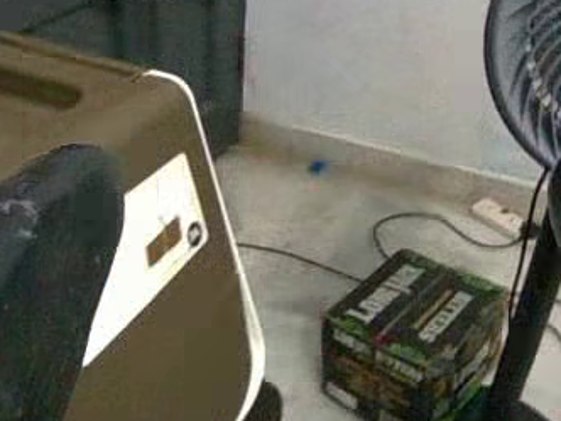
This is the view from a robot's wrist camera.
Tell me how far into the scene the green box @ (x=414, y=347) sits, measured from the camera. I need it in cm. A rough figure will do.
92
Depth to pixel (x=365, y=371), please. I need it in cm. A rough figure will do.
95
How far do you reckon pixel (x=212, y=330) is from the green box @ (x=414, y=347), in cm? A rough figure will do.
60
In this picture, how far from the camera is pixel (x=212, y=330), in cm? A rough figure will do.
37
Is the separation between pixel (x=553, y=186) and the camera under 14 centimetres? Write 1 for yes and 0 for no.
1
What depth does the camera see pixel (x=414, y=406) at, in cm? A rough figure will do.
91
